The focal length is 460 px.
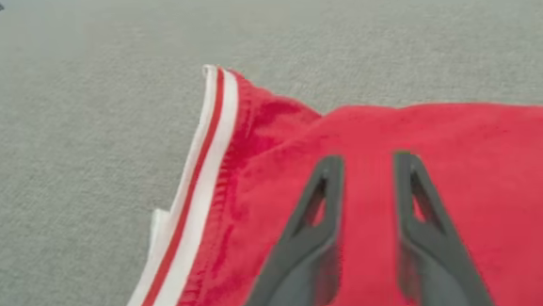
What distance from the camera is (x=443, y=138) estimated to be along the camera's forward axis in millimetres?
193

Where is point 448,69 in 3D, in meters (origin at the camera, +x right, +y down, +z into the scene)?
(0.108, -0.052, 0.273)

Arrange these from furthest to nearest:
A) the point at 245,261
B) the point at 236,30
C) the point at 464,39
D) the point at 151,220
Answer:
1. the point at 236,30
2. the point at 464,39
3. the point at 151,220
4. the point at 245,261

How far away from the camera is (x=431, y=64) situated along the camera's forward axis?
28.1cm

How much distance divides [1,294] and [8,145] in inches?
4.98

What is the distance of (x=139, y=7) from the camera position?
48.6cm

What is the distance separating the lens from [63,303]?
0.23m

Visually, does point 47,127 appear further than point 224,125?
Yes

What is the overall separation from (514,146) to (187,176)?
0.450ft

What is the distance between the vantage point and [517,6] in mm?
327

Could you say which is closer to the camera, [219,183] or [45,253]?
[219,183]

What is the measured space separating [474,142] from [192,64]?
230 millimetres

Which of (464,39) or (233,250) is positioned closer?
(233,250)

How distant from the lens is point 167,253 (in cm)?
18.7

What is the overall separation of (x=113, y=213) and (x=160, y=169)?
33 mm

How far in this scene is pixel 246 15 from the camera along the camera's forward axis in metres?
0.41

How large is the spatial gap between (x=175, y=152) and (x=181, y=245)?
10.0 cm

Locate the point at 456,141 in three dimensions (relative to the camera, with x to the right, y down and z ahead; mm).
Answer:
(79, -5, 190)

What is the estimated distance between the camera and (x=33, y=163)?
0.31 meters

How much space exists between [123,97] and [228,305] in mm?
212

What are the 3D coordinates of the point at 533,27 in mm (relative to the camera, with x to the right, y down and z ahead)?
(178, -86, 291)

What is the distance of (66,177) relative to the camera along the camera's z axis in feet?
0.95

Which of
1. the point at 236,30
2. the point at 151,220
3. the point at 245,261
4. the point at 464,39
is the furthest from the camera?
the point at 236,30
